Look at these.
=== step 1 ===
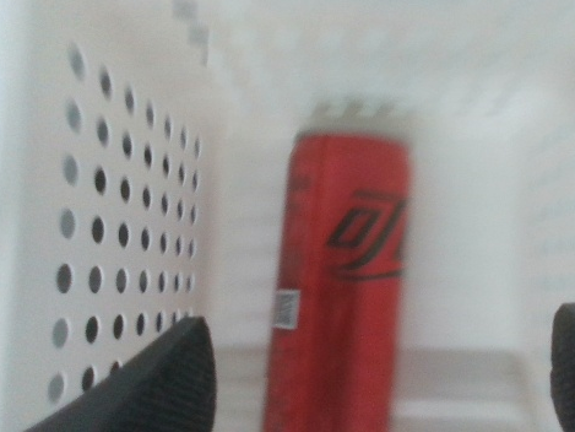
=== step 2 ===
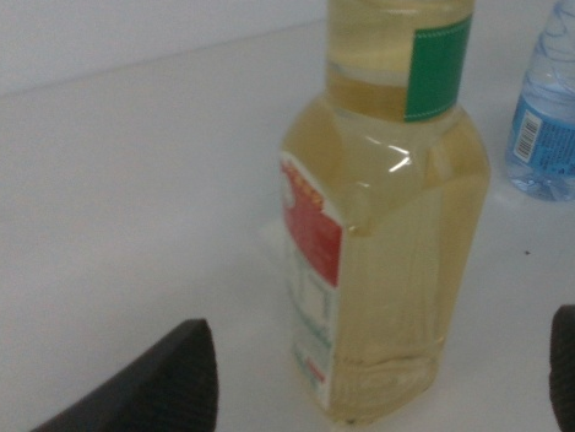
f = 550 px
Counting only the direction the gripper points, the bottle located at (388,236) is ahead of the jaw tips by 7 centimeters.
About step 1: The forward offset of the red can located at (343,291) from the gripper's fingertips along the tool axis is 10 centimeters.
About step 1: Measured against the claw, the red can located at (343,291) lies left.
